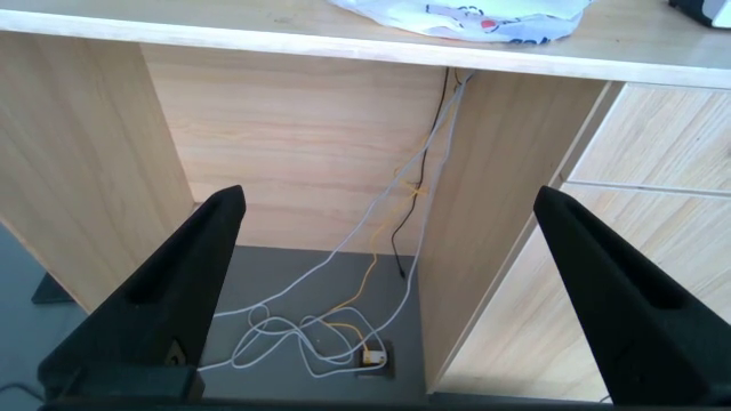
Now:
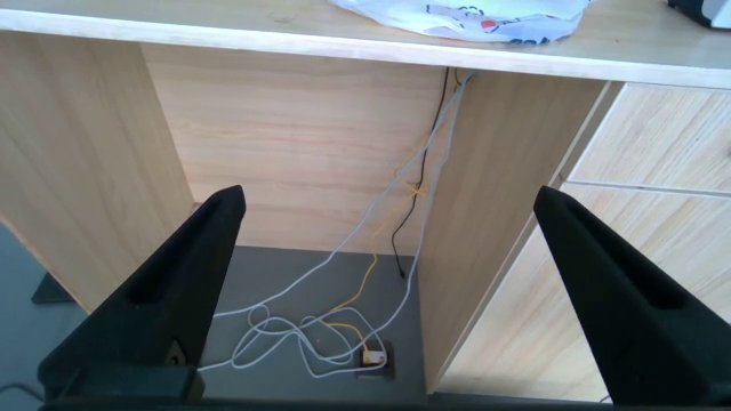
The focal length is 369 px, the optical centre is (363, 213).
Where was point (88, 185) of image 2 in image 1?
[87, 185]
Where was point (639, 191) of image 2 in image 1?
[639, 191]
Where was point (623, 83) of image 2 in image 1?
[623, 83]
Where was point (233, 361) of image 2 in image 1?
[233, 361]
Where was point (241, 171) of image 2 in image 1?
[241, 171]
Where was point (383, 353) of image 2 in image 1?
[383, 353]
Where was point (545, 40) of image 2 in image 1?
[545, 40]
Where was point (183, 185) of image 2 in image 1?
[183, 185]
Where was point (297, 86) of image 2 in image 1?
[297, 85]
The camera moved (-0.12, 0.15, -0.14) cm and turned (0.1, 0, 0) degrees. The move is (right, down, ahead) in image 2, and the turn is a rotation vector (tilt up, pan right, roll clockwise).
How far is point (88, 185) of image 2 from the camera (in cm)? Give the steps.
Match in image 1: (87, 185)
Lens distortion: small
Without the rotation = (87, 185) rotated by (-0.1, 0, 0) degrees = (87, 186)
Parallax in x = 87 - 88 = -1 px, too small to triangulate
Depth: about 72.1 cm
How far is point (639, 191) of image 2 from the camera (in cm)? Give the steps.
Match in image 1: (639, 191)
Lens distortion: small
Without the rotation = (639, 191) rotated by (-0.1, 0, 0) degrees = (639, 192)
Parallax in y = 192 - 191 = 1 px, too small to triangulate
Depth: about 45.7 cm
